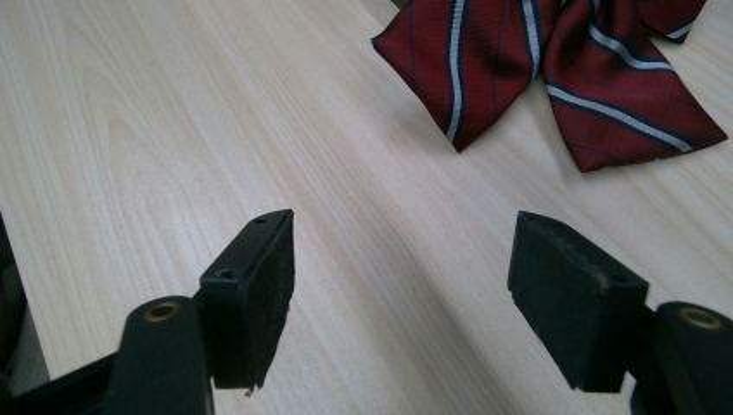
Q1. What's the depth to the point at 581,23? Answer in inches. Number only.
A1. 6.5

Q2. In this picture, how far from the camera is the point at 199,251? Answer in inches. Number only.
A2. 6.7

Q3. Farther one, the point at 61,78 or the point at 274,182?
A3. point at 61,78

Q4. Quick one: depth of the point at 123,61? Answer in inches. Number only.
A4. 8.3

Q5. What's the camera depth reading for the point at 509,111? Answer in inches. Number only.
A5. 6.8

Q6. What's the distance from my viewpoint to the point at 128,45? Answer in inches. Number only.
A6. 8.4

